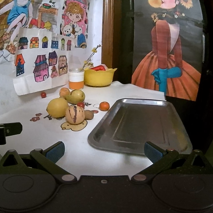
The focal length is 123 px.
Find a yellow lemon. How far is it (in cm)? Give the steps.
Position in the image: (57, 107)
Endpoints: (53, 117), (61, 97)
Size in the image = sqrt((61 - 53)**2 + (117 - 97)**2) = 22 px
Real size ~ 5.8 cm
Depth = focal length * real size / size in the image = 123 * 5.8 / 22 = 32.4 cm
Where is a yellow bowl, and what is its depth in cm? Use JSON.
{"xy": [98, 77], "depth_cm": 62.6}
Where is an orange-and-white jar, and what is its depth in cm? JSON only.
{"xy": [76, 80], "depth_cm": 58.9}
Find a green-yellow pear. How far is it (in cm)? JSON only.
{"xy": [75, 96], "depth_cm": 40.4}
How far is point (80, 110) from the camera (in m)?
0.285
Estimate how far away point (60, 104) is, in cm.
31.0
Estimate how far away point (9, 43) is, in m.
0.267
